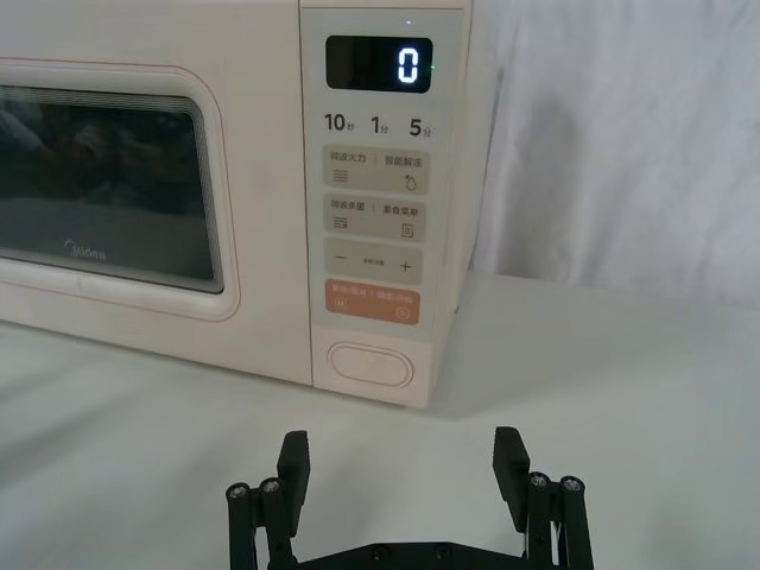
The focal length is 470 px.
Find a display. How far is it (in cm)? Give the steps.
Pixel: (362, 62)
Edge pixels: (326, 62), (432, 65)
Apparent size = sqrt((432 - 326)^2 + (65 - 62)^2) = 106 px
Real size ≈ 5.2 cm
Depth = focal length * real size / apparent size = 470 * 5.2 / 106 = 23.1 cm
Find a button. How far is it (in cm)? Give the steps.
Pixel: (360, 362)
Edge pixels: (328, 356), (412, 372)
Apparent size = sqrt((412 - 328)^2 + (372 - 356)^2) = 86 px
Real size ≈ 5.6 cm
Depth = focal length * real size / apparent size = 470 * 5.6 / 86 = 30.6 cm
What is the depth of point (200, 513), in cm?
24.9
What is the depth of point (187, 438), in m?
0.296
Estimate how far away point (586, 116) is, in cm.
51.2
